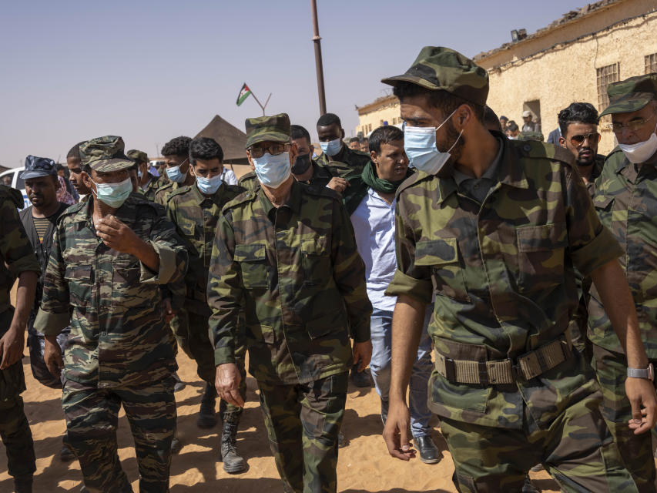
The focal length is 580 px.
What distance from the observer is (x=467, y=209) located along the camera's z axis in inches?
91.2

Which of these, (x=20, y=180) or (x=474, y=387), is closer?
(x=474, y=387)

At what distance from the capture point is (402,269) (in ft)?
8.33

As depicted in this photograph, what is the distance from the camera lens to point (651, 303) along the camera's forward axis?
3351 millimetres

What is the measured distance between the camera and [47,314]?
366cm

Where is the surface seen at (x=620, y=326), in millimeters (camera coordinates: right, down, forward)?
(1143, 312, 2284)

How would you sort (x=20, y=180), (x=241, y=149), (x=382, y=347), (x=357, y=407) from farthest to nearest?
(x=241, y=149) → (x=20, y=180) → (x=357, y=407) → (x=382, y=347)

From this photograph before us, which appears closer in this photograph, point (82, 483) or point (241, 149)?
point (82, 483)

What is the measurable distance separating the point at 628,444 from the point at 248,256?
254cm

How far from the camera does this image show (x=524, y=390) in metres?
2.21

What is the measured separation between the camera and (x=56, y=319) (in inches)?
144

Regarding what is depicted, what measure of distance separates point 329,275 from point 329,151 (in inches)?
155

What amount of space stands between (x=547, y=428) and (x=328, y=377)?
4.54ft

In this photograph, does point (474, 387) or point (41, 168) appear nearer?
point (474, 387)

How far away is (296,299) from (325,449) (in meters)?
0.84

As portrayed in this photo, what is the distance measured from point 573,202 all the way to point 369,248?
8.70ft

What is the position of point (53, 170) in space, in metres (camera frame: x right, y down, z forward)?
(-2.52, -0.70, 5.28)

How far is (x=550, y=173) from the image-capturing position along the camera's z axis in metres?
2.24

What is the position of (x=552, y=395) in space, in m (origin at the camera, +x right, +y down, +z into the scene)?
(0.84, 0.56, 2.19)

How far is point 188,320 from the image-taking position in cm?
552

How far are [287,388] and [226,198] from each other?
2.36m

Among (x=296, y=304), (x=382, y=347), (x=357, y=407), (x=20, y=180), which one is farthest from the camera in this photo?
(x=20, y=180)

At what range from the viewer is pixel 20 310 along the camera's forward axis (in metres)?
3.92
